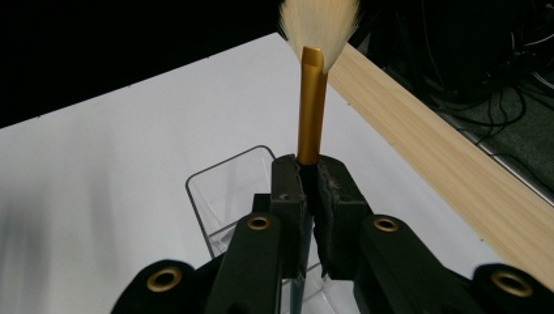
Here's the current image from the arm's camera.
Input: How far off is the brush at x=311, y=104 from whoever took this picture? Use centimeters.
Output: About 8.7 cm.
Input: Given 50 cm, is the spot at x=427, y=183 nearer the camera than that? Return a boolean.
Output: True
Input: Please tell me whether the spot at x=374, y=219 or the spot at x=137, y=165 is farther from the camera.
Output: The spot at x=137, y=165.
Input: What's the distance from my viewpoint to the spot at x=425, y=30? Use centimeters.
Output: About 115.5 cm.
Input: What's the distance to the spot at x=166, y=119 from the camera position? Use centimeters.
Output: About 36.9 cm.
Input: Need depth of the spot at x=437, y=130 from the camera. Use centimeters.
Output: About 34.9 cm.
